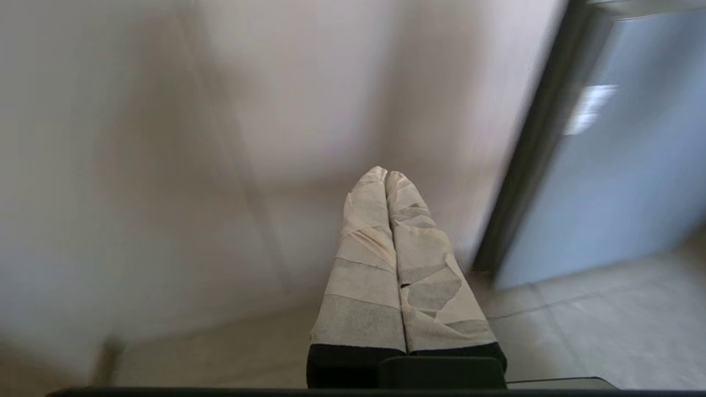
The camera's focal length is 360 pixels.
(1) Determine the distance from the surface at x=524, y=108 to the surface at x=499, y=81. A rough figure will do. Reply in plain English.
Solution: Around 11 centimeters, point to point.
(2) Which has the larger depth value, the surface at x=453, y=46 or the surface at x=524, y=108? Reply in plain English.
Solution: Probably the surface at x=524, y=108.
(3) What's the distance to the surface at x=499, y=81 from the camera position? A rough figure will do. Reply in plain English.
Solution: It's roughly 61 centimeters from the lens.
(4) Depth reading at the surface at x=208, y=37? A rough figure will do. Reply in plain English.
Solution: Somewhere near 45 centimeters.
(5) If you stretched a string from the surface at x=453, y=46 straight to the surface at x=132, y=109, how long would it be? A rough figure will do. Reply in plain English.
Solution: That's roughly 47 centimeters.
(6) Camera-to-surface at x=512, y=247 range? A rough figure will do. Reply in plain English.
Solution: Maybe 87 centimeters.
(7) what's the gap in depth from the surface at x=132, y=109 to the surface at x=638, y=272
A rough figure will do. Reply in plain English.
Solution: By about 58 centimeters.
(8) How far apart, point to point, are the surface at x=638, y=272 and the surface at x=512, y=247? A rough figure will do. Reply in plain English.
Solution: 52 centimeters or so.
